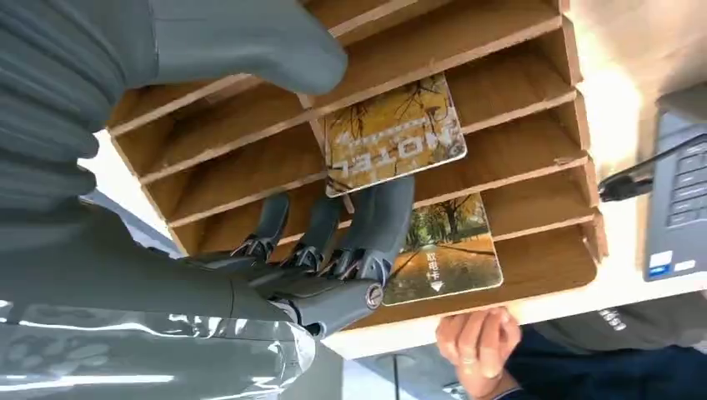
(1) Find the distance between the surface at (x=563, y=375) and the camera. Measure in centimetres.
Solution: 78.2
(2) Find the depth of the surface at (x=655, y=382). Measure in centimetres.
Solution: 70.9
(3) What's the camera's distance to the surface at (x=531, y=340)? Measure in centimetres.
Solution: 85.4
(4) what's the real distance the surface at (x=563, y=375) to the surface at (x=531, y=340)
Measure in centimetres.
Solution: 9.4
